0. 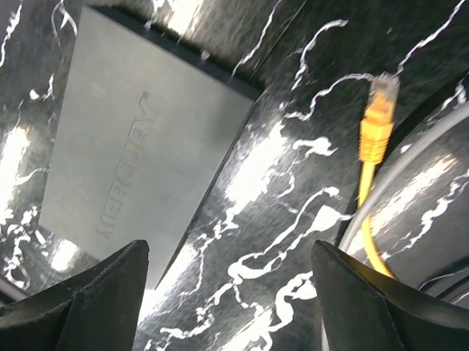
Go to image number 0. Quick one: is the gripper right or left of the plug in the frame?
Left

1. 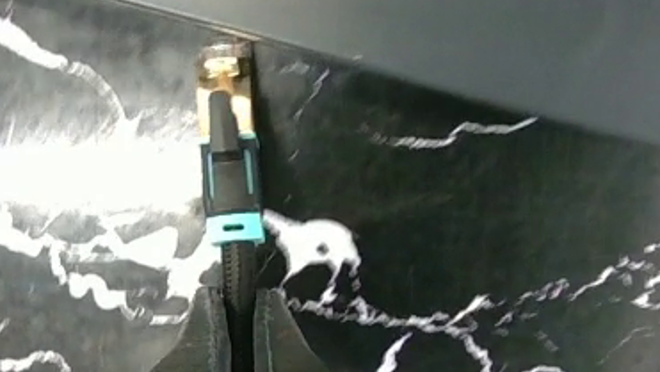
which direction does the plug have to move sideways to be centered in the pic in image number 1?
Right

